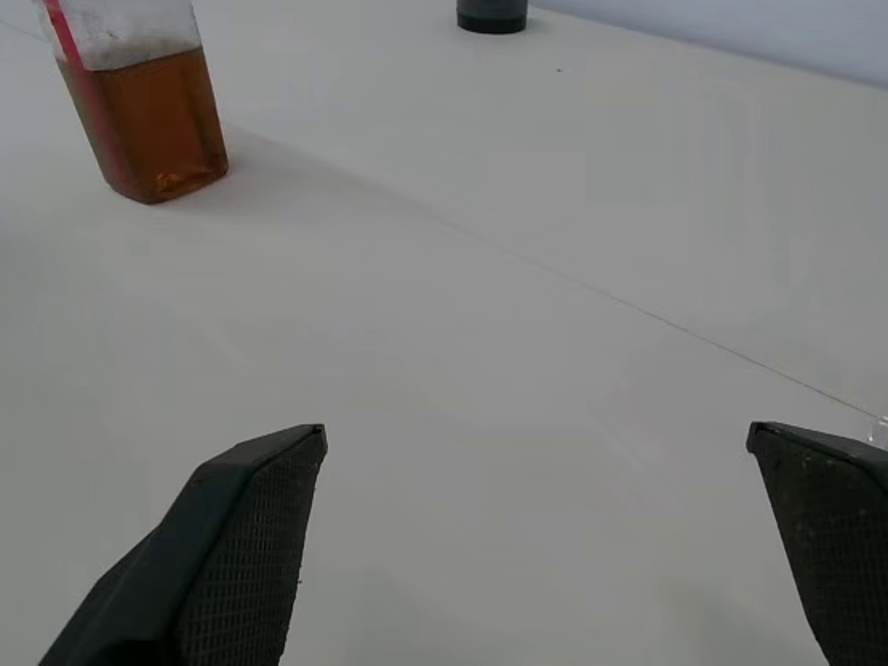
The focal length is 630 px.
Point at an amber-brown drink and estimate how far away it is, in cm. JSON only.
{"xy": [151, 120], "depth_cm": 29.5}
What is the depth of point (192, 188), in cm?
32.5
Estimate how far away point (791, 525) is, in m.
0.090
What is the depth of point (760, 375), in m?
0.218
